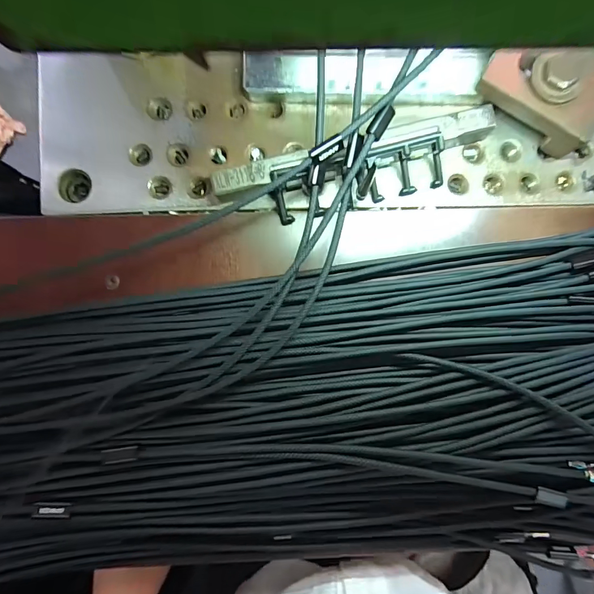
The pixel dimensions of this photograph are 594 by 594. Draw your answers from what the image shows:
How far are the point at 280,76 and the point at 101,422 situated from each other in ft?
0.759

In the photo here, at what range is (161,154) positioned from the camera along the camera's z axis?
10.00 inches

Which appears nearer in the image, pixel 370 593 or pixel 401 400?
pixel 401 400

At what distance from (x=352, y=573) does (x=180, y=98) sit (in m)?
0.345

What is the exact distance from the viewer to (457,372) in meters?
0.212

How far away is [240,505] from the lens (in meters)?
0.236

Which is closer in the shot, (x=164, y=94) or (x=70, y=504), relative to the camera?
(x=70, y=504)

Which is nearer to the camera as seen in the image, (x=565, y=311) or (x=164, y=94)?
(x=565, y=311)

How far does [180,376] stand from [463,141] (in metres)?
0.235

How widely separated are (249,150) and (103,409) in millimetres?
181

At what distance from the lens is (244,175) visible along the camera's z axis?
23.3 cm

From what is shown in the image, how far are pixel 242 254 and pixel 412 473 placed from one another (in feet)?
0.553

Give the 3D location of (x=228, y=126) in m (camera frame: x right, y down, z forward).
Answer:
(-0.044, -0.112, 0.254)

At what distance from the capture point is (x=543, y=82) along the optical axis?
212mm

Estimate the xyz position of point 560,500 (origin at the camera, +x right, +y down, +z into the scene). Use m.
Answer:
(0.151, 0.116, 0.204)

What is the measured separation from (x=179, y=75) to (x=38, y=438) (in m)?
0.234

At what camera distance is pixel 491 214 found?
0.304 metres

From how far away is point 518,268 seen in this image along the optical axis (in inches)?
9.10

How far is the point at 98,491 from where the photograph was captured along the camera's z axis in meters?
0.224

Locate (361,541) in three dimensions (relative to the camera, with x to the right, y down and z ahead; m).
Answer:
(0.042, 0.158, 0.239)

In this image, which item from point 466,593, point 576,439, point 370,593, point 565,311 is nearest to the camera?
point 576,439

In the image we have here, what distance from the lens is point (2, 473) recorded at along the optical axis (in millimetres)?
213

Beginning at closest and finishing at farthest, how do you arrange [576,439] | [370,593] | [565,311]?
1. [576,439]
2. [565,311]
3. [370,593]
